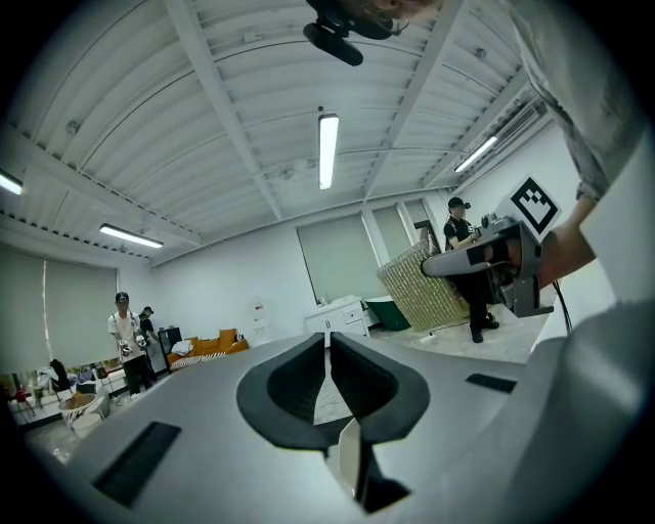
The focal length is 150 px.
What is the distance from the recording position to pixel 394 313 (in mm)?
2504

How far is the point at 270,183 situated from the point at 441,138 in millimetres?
3093

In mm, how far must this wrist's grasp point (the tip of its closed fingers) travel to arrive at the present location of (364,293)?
3335

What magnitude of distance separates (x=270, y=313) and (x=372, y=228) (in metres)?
2.91

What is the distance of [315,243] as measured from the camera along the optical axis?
133.97 inches

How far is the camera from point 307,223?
3421 mm

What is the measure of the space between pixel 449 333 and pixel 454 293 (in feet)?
8.39

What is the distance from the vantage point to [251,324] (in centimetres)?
277.4

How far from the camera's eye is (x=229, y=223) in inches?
114.32

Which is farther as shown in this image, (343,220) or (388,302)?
(343,220)

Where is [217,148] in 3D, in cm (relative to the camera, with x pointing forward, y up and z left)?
(131.0, 123.6, 122.8)

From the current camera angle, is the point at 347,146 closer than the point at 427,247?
No

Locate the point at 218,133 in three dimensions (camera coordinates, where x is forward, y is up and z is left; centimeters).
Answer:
(114.1, 129.4, 111.7)

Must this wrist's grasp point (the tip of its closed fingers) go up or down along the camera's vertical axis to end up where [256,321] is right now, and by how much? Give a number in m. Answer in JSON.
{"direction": "down", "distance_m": 1.151}

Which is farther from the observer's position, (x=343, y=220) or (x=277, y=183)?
(x=343, y=220)

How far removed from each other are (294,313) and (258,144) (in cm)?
290.4

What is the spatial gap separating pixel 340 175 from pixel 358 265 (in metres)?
1.89

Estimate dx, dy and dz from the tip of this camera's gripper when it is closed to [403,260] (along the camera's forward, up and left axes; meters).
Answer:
(0.089, 0.051, -0.097)

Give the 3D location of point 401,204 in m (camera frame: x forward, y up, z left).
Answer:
(3.646, 1.401, -1.933)

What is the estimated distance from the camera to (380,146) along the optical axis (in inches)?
80.55

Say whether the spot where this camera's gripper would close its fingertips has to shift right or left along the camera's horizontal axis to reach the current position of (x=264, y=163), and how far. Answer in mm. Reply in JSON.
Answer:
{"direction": "left", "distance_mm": 833}

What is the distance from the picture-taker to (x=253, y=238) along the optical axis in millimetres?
3245

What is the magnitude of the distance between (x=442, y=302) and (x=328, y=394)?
1.99m

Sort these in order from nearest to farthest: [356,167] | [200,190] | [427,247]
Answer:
1. [427,247]
2. [200,190]
3. [356,167]

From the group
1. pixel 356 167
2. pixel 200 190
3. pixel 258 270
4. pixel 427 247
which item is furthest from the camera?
pixel 258 270

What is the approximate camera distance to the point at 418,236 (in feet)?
11.80

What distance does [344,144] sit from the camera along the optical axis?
187.4cm
